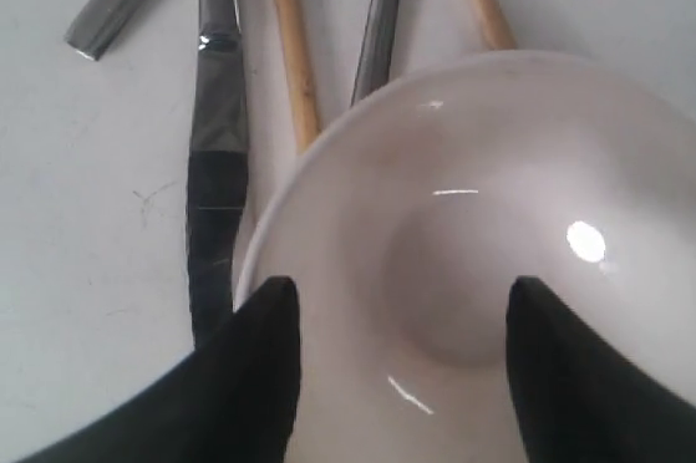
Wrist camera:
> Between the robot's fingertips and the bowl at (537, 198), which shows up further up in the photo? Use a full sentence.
In the photo, the bowl at (537, 198) appears further up.
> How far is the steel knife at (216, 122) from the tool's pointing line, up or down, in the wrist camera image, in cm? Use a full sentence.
In the gripper frame, the steel knife at (216, 122)'s up/down displacement from the approach line is 2.5 cm up.
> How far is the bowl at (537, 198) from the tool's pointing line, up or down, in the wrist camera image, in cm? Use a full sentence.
In the gripper frame, the bowl at (537, 198)'s up/down displacement from the approach line is 0.3 cm up.
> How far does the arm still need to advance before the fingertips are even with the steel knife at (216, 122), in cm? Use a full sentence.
The approach-axis offset between the TCP and the steel knife at (216, 122) is 4.9 cm.
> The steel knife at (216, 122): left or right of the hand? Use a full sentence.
From the hand's current position, the steel knife at (216, 122) is to the left.
